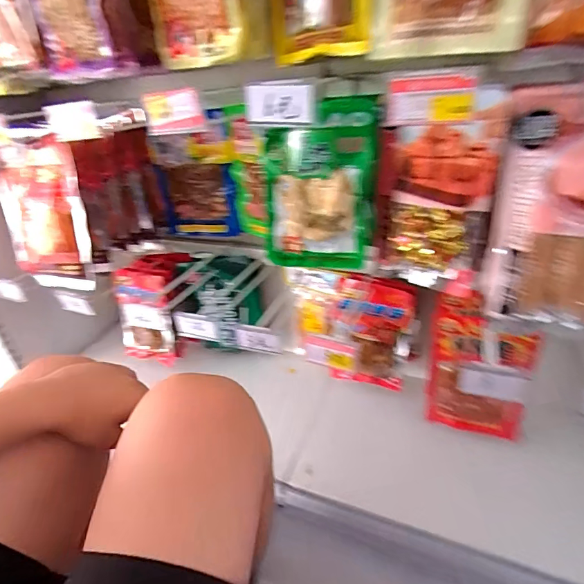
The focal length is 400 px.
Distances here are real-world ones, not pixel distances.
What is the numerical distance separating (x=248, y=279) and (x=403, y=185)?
425 mm

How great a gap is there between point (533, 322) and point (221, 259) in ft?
2.093

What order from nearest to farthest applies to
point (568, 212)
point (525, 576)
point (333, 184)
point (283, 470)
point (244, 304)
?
1. point (568, 212)
2. point (333, 184)
3. point (525, 576)
4. point (283, 470)
5. point (244, 304)

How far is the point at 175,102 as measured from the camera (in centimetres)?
43.4

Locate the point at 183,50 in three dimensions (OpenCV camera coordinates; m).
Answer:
(-0.155, -0.347, 0.573)

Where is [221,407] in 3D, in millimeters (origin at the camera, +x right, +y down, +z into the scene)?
(-65, 107, 370)

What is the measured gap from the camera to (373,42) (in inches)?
18.75

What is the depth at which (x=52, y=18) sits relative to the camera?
1.845ft

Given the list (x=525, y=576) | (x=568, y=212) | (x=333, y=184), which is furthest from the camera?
(x=525, y=576)

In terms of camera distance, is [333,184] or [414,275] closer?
[333,184]

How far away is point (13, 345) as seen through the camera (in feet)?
3.202

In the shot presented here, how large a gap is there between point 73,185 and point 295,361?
24.53 inches

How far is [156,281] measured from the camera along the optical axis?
3.017 ft

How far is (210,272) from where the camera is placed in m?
0.891

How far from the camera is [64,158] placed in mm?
651

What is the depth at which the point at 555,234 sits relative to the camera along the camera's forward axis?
0.397 m

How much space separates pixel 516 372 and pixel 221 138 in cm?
59.8

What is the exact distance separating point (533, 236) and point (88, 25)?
0.592 meters

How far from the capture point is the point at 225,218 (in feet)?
2.707

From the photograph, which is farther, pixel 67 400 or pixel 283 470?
pixel 283 470

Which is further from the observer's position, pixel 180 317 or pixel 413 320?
pixel 413 320

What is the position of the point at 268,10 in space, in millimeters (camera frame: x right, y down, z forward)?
(-34, -406, 576)

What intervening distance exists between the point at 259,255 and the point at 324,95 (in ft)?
1.253
